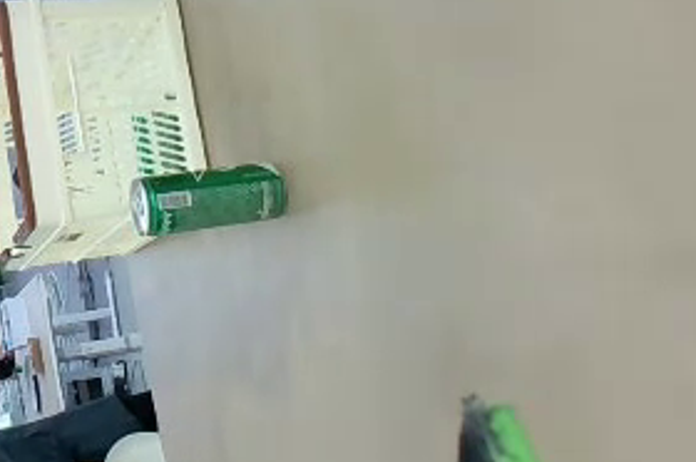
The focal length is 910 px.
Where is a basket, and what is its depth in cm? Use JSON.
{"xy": [83, 108], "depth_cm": 83.7}
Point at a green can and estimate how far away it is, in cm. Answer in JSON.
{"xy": [172, 204], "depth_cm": 70.7}
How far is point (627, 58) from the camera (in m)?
0.367
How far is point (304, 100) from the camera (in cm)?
68.6
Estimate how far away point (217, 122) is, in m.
0.866
